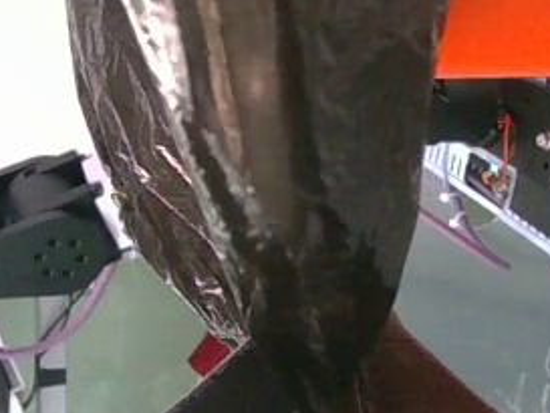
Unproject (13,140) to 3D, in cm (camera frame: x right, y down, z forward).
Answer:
(-26.1, -6.8, 89.5)

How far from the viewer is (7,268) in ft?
1.919

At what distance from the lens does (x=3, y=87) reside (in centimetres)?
86.9

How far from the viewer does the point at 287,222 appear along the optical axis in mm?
81

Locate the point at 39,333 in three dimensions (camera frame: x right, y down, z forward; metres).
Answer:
(-0.228, 0.123, 0.878)

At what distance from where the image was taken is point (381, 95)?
7.9cm

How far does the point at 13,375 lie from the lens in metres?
0.916

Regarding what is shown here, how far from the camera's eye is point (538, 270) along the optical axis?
2.159 feet

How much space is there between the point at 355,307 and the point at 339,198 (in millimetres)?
13

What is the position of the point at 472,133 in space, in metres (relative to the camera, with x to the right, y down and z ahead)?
(0.161, -0.059, 0.694)

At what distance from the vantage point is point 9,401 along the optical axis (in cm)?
93.0

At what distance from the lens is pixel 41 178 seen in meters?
0.605

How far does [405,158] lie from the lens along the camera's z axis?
8.3 cm
